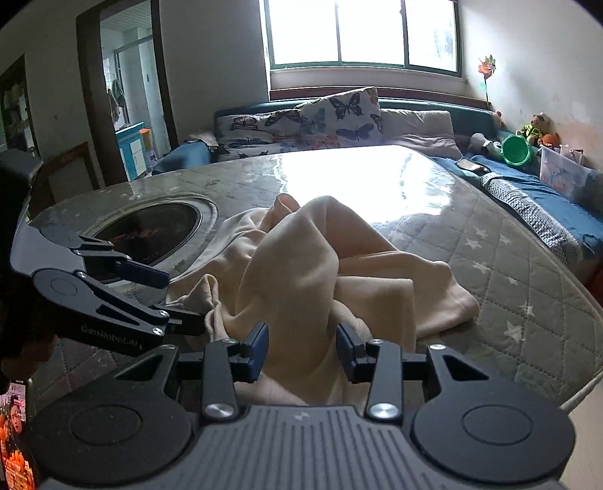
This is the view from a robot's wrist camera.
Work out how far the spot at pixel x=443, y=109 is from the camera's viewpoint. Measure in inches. About 69.9 in
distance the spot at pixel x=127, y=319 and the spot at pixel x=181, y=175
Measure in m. About 0.567 m
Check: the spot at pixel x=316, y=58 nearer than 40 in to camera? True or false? False
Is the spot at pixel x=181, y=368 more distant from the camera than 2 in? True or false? True
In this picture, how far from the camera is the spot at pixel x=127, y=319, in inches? About 5.5 in
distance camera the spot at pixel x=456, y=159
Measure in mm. About 1636 mm
